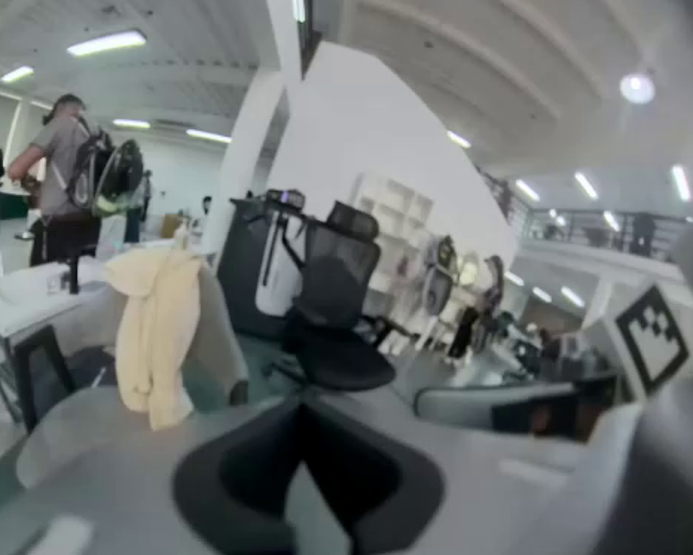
camera-to-spot at pixel (473, 362) distance: 348 centimetres
the spot at pixel (189, 101) z-depth: 279 centimetres
estimated 3D distance, the spot at pixel (414, 100) to the spot at pixel (485, 165): 300 centimetres
additional distance the spot at pixel (171, 98) beyond the spot at pixel (292, 98): 35 centimetres
the spot at pixel (485, 165) rearward offset from the spot at pixel (231, 155): 307 centimetres
depth to the spot at pixel (414, 100): 283 centimetres
